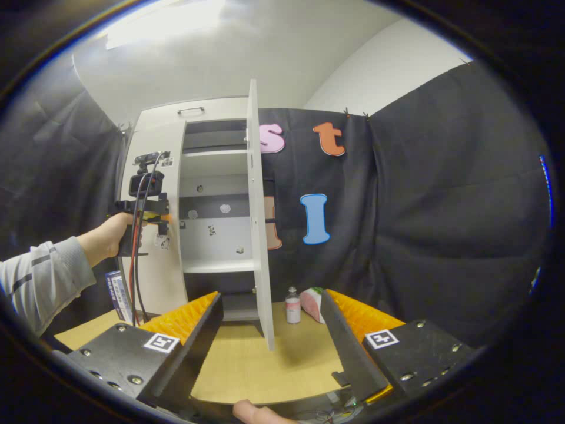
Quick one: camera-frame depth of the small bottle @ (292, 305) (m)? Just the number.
0.736
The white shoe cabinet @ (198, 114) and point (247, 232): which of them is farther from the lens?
point (247, 232)
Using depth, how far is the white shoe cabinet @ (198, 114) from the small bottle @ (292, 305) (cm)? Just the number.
101.2
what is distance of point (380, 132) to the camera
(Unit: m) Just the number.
1.078
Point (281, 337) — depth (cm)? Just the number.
59.7
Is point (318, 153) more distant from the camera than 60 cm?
yes
